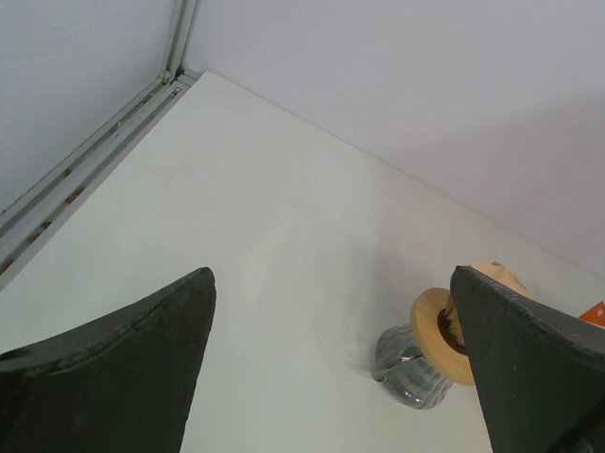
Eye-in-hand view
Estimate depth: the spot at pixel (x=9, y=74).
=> approx. 390 mm
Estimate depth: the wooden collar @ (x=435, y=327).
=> approx. 448 mm
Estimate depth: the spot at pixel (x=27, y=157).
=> approx. 481 mm
